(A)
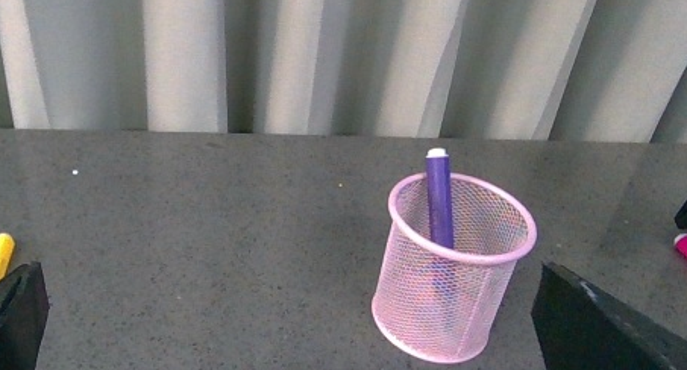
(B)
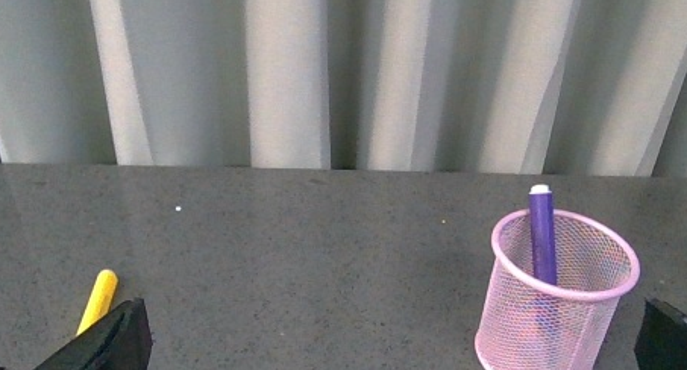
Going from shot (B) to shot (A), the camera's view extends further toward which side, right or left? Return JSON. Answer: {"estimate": "right"}
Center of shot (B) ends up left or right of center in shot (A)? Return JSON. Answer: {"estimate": "left"}
